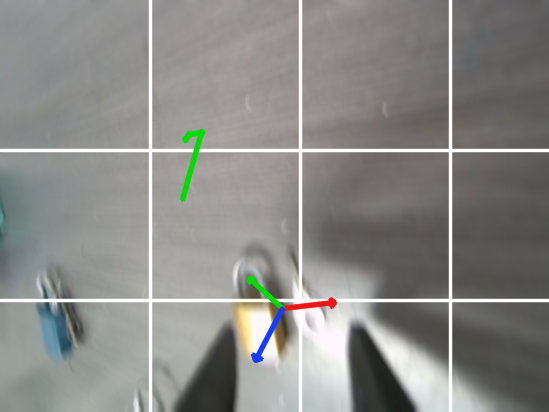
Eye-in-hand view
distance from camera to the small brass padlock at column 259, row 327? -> 12.0 cm
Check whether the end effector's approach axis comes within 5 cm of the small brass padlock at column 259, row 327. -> yes
